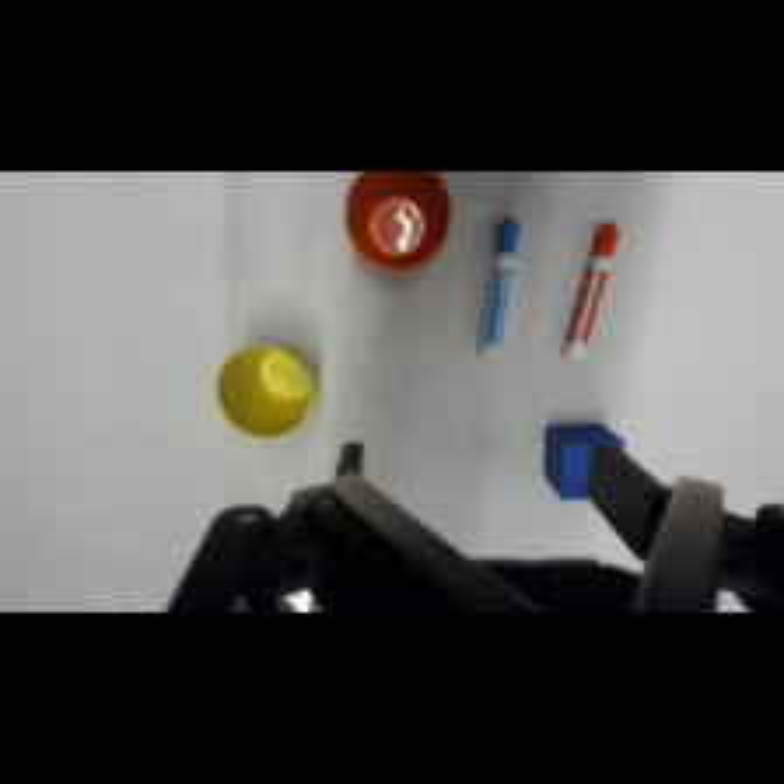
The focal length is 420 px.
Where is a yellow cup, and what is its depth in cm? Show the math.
Location: (264, 390)
Opposite edges: (218, 393), (313, 393)
Size in the image = 313 - 218 = 95 px
True size ~ 9.3 cm
Depth = focal length * true size / size in the image = 420 * 9.3 / 95 = 41.1 cm
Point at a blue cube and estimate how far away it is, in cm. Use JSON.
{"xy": [568, 449], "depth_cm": 38.2}
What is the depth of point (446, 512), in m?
0.457
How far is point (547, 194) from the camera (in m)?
0.378
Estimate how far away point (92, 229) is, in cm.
38.9
